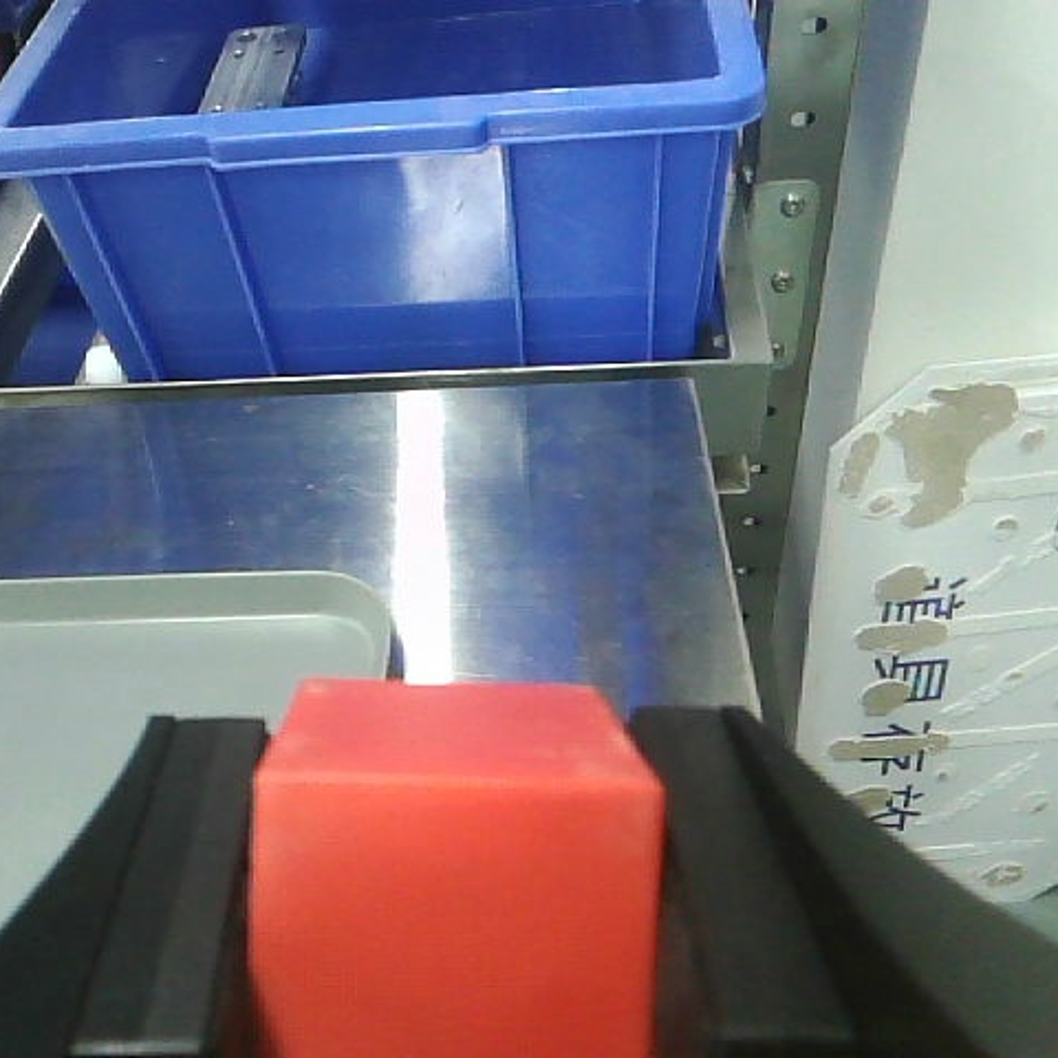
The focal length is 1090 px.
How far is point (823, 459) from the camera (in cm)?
84.2
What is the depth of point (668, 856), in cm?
9.2
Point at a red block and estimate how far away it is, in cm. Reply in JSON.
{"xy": [448, 882], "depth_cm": 8.9}
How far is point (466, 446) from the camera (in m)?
0.513
